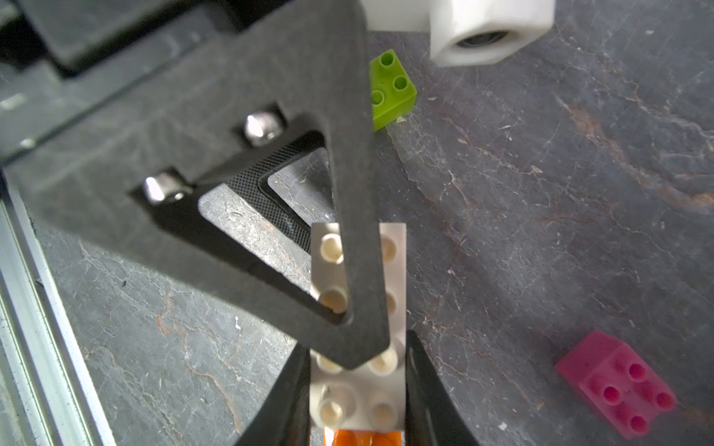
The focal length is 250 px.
**Estimate the left/right move needed to align the gripper with the pink brick at (618, 385). In centimeters, please. A rough figure will do.**
14 cm to the right

**How far is the pink brick at (618, 385) from me, looking through this camera? In centimeters, please. A rough figure will do.**
roughly 13 cm

